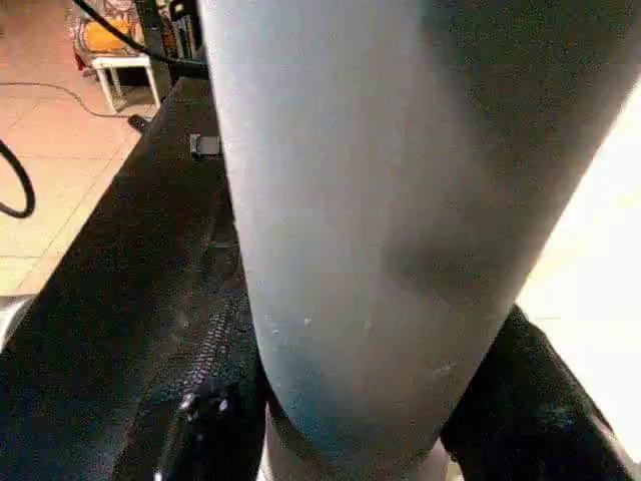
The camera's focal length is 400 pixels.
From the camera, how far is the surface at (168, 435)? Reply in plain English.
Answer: Somewhere near 58 millimeters.
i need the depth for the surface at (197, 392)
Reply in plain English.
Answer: The depth is 63 millimeters.
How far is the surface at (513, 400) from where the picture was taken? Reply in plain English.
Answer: 68 millimeters.
